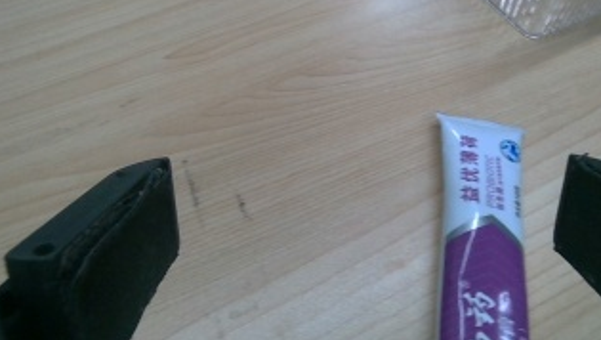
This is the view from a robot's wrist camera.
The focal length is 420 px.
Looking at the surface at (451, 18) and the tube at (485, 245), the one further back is the surface at (451, 18).
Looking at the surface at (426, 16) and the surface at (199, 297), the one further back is the surface at (426, 16).
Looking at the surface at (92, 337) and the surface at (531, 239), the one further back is the surface at (531, 239).
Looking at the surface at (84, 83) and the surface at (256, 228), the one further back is the surface at (84, 83).
